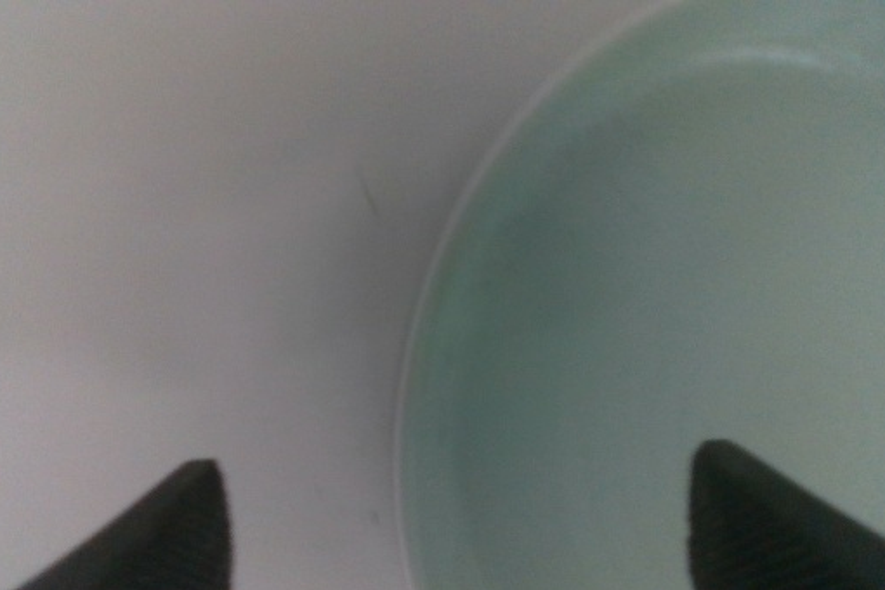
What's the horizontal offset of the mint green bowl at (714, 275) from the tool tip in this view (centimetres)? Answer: right 6 centimetres
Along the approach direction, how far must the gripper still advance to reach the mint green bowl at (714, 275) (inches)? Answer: around 3 inches
